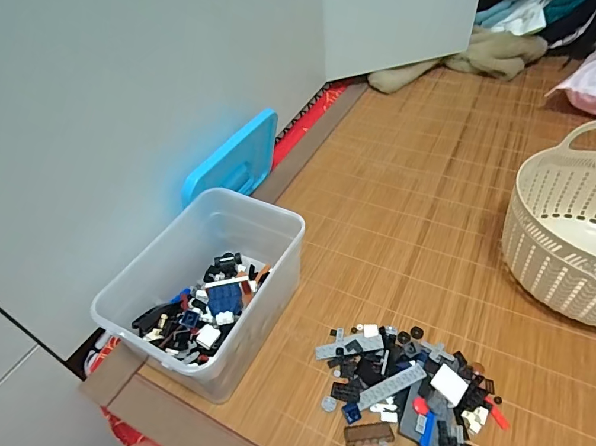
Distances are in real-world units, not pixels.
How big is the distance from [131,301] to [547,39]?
105.3cm

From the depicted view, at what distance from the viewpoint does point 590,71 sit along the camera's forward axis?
0.718 metres

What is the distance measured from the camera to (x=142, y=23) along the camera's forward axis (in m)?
0.386

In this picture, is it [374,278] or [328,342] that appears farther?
[374,278]

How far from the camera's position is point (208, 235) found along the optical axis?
1.689 ft

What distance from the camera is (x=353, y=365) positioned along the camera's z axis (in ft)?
1.416

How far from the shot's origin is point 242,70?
0.552 m

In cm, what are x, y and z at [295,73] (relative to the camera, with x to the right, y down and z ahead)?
(-0.5, -27.6, 69.7)

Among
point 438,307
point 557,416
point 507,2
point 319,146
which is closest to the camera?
point 557,416

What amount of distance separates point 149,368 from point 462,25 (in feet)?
3.218

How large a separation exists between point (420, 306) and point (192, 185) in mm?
330

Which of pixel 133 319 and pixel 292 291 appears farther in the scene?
pixel 292 291

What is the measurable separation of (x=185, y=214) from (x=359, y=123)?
468 mm

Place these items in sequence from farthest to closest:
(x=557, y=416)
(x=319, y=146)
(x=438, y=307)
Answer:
(x=319, y=146), (x=438, y=307), (x=557, y=416)

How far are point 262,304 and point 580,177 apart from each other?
0.475 metres

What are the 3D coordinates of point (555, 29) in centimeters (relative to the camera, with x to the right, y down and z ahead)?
(60.1, -45.3, 88.1)

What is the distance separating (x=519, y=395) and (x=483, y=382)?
0.035 meters

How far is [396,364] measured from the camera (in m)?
0.423

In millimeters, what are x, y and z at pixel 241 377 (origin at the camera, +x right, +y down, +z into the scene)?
(-66, 179, 437)

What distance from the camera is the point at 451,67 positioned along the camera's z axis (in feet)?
3.120

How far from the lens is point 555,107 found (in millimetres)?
780

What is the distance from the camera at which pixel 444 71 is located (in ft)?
3.082

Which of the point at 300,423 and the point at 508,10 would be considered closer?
the point at 300,423
